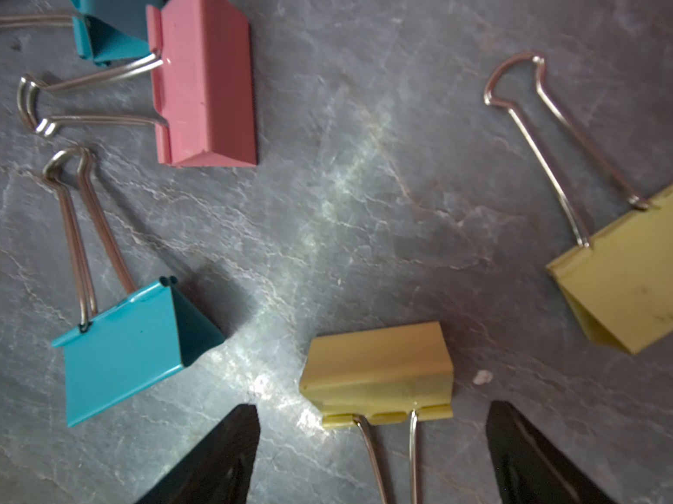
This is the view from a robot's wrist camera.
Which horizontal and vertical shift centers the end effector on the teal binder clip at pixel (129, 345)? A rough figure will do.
88 mm left / 13 mm up.

